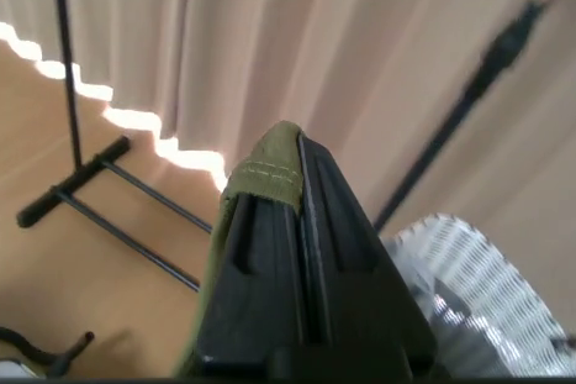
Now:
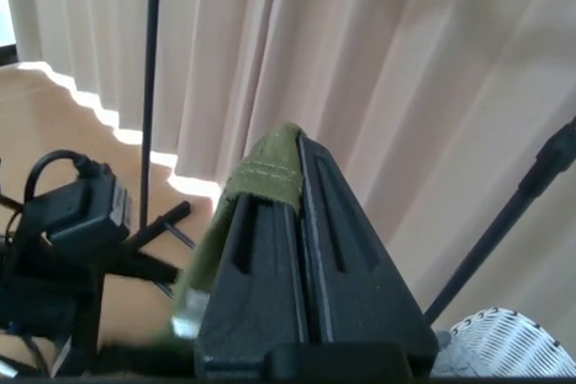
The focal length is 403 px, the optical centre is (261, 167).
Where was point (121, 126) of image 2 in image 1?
[44, 58]
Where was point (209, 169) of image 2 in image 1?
[146, 100]
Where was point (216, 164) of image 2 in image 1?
[153, 94]
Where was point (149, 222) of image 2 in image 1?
[85, 161]
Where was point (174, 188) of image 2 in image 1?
[110, 122]
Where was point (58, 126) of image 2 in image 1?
out of view
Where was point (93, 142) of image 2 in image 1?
[13, 78]
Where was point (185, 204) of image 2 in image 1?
[123, 139]
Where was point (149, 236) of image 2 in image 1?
[86, 175]
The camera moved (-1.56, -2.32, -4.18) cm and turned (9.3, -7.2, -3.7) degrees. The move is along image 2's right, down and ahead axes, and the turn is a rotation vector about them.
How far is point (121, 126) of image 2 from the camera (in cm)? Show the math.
Match in image 1: (44, 58)
Lens distortion: small
Without the rotation = (44, 58) rotated by (-9.3, 7.2, 3.7) degrees = (116, 119)
Parallax in y = 119 − 126 = -7 px, too small to triangulate
Depth ≈ 146.6 cm
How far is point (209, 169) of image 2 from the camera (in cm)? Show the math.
Match in image 1: (146, 100)
Lens distortion: small
Without the rotation = (146, 100) rotated by (-9.3, 7.2, 3.7) degrees = (203, 162)
Parallax in y = 162 − 169 = -7 px, too small to triangulate
Depth ≈ 128.5 cm
